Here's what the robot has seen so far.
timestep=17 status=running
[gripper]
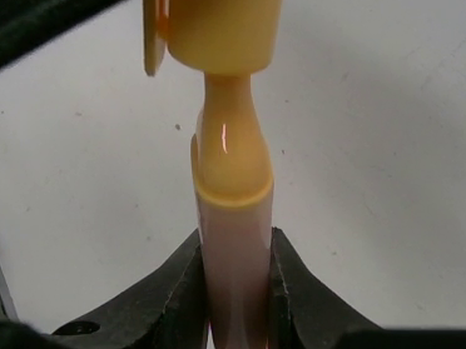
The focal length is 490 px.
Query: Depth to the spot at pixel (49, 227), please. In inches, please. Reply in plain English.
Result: The camera is separated from the spot at pixel (49, 227) by 17.9 inches.
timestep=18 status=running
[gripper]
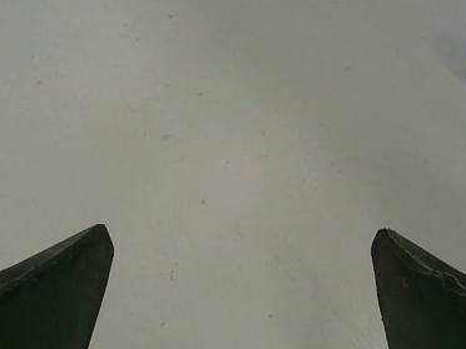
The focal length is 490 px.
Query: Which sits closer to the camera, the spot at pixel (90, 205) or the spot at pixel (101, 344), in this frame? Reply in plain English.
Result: When the spot at pixel (90, 205) and the spot at pixel (101, 344) are compared by distance to the camera, the closer is the spot at pixel (101, 344).
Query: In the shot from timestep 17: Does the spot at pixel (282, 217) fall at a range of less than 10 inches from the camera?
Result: No.
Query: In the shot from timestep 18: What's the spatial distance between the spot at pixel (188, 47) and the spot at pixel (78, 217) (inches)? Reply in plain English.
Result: The spot at pixel (78, 217) lies at a distance from the spot at pixel (188, 47) of about 6.7 inches.
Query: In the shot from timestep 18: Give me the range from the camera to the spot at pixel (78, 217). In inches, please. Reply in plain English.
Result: The spot at pixel (78, 217) sits 14.8 inches from the camera.
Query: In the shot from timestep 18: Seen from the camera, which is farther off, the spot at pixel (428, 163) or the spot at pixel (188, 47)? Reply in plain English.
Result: Ranking the spot at pixel (428, 163) and the spot at pixel (188, 47) by depth, the farther comes out as the spot at pixel (188, 47).
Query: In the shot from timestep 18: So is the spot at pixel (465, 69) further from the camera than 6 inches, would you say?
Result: Yes.
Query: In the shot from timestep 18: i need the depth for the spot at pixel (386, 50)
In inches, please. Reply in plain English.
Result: The spot at pixel (386, 50) is at a depth of 14.9 inches.
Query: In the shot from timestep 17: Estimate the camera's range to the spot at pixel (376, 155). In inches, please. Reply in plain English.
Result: The z-distance from the camera to the spot at pixel (376, 155) is 14.3 inches.
